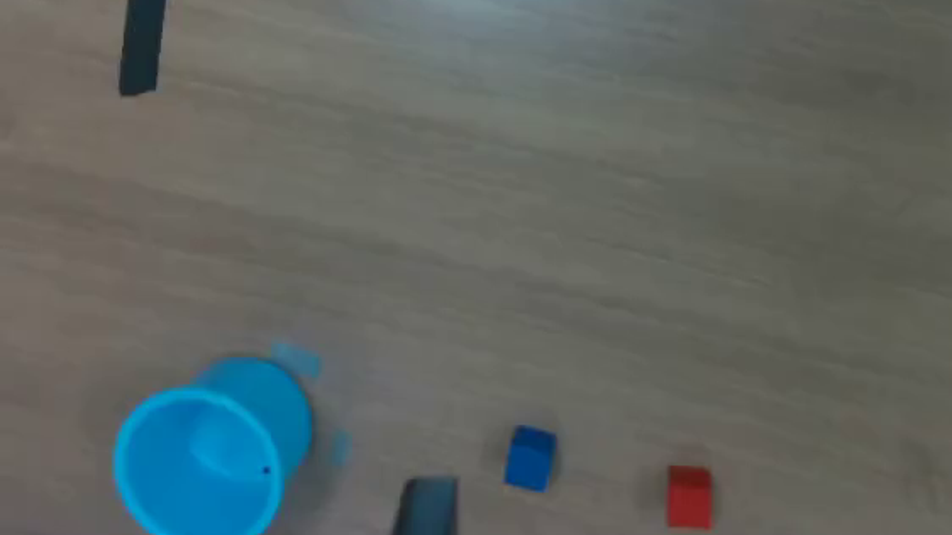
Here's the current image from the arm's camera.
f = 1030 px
Starting at the blue cup in the picture, which horizontal direction leads away from the dark blue cube at (532, 449), left or right?

left

From the camera's viewpoint, on which side of the red cube at (690, 483) is the blue cup not located: left or right?

right

If this photo were flipped horizontally, left to right, would the dark blue cube at (532, 449) be on the right or left side of the red cube at (690, 483)?

right

